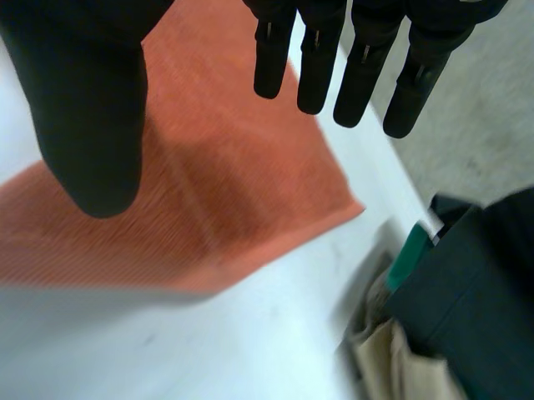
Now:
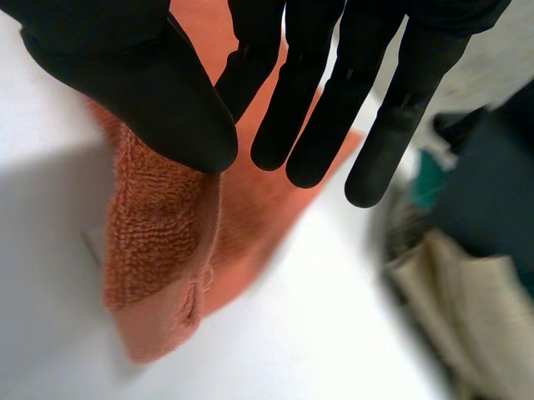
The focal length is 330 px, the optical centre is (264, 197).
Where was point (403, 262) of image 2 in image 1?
[365, 338]
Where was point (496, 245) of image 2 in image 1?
[443, 348]
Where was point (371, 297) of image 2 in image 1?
[327, 366]
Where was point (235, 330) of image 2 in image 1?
[177, 379]
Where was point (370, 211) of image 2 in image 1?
[351, 278]
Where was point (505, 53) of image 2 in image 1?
[530, 138]
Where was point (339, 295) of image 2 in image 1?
[292, 359]
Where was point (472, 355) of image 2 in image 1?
out of view
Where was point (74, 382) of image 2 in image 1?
out of view
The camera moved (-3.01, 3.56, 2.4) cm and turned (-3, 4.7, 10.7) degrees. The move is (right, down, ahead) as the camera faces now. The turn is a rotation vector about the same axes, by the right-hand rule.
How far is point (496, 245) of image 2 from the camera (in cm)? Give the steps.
In image 1: (443, 348)
Lens distortion: small
Corrected for the turn = (443, 348) rotated by (3, -4.7, -10.7) degrees = (428, 291)
Parallax in x = 428 − 496 = -68 px
Pixels from centre = 428 − 264 = 164 px
Depth = (focal length × move right − pixels from centre × move ahead) / parallax = (330 × (-3.01) − 164 × 2.4) / (-68) = (-993.3 − 393.6) / (-68) = -1386.9 / (-68) = 20.4 cm
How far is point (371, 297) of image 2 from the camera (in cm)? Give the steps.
In image 1: (327, 366)
Lens distortion: small
Corrected for the turn = (327, 366) rotated by (3, -4.7, -10.7) degrees = (326, 331)
Parallax in x = 326 − 371 = -45 px
Pixels from centre = 326 − 264 = 62 px
Depth = (focal length × move right − pixels from centre × move ahead) / parallax = (330 × (-3.01) − 62 × 2.4) / (-45) = (-993.3 − 148.8) / (-45) = -1142.1 / (-45) = 25.4 cm
